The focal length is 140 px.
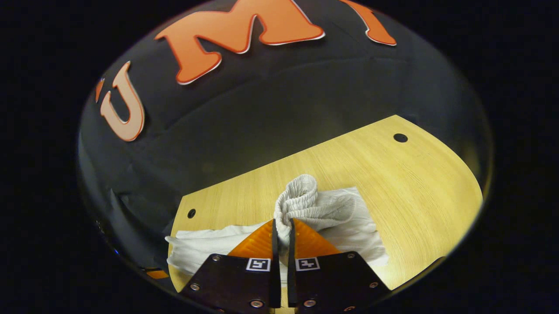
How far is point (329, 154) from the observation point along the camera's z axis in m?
0.487

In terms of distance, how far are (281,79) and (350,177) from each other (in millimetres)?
397

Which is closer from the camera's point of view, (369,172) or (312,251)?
(312,251)

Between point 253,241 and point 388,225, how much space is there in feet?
1.005

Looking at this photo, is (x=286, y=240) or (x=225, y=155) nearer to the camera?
(x=286, y=240)

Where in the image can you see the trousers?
(196, 248)

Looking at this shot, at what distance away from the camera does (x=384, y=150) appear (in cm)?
38.9

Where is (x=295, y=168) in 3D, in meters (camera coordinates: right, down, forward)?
(0.056, 0.031, 0.499)

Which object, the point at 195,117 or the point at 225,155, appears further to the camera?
the point at 225,155

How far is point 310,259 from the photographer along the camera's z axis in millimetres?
62

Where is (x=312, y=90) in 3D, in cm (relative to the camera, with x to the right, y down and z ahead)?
(10.8, -27.2, 41.5)

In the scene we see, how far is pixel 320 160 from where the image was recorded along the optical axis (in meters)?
0.478

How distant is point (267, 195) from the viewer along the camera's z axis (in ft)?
1.453

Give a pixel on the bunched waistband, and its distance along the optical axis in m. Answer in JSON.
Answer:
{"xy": [301, 200], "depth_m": 0.178}

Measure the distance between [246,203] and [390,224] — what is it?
439mm

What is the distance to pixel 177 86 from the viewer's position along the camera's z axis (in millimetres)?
293

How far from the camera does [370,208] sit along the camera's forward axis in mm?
269

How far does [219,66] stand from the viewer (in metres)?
0.294

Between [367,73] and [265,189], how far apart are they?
64.9 cm
